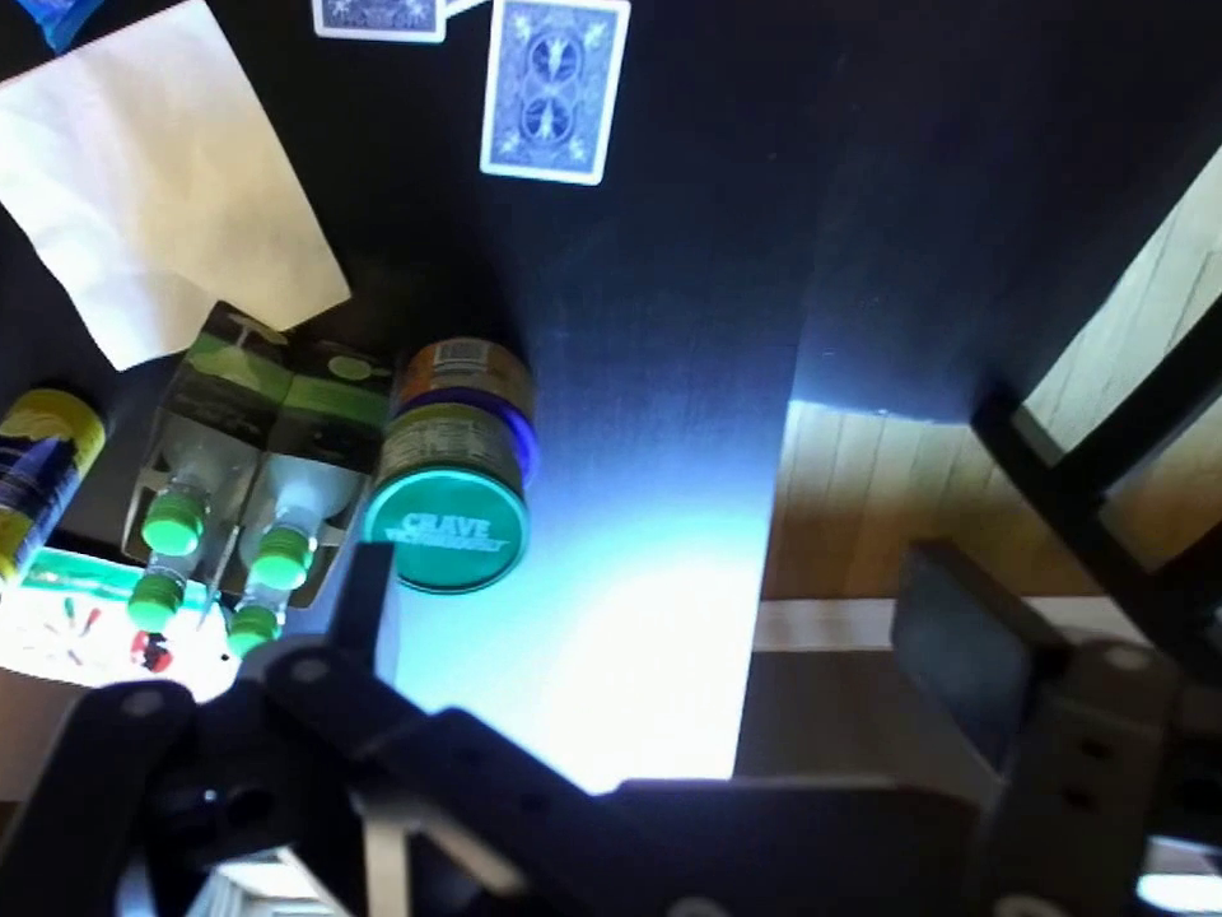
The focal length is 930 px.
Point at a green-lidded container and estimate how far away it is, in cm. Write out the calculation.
Position in the image: (446, 507)
Opposite edges: (446, 404), (446, 592)
Span in pixels = 592 − 404 = 188 px
Real span ≈ 9.8 cm
Distance = focal length × real span ÷ span in pixels = 930 × 9.8 ÷ 188 = 48.5 cm
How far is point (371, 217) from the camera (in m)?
0.50
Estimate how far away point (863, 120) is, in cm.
72.5
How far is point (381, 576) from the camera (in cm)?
14.3
